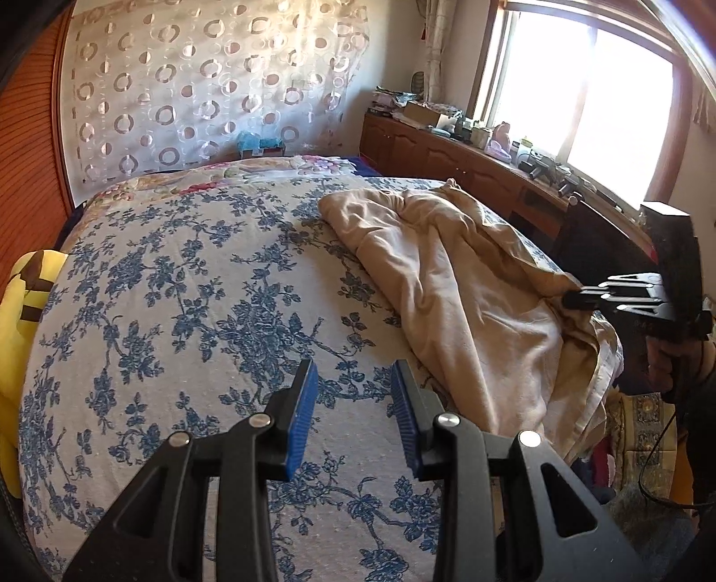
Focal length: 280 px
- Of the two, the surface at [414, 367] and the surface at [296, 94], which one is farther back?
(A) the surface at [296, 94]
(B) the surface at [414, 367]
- A
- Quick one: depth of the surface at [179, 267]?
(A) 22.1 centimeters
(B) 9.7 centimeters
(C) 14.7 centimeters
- A
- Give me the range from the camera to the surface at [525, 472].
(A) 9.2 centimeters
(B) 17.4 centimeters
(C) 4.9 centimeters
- C
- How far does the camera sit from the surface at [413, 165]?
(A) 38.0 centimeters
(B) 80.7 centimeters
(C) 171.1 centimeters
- C
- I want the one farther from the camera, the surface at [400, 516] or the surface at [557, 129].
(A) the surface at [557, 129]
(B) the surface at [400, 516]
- A
